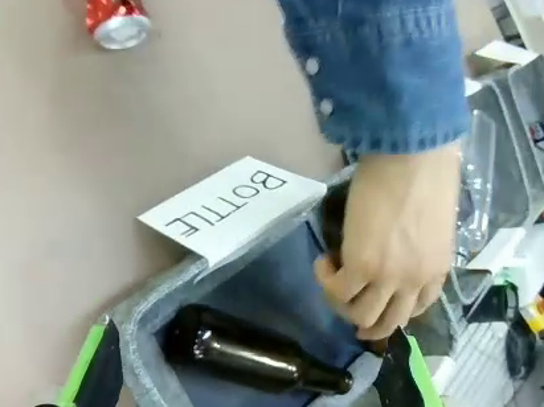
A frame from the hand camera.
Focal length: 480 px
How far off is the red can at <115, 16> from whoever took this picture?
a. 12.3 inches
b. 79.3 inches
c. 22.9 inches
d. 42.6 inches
a
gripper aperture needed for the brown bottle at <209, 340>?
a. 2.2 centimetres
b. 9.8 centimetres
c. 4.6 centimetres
c
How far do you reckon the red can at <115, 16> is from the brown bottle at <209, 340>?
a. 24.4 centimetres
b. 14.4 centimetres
a
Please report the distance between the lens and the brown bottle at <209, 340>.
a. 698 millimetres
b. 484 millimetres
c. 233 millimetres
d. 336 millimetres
d
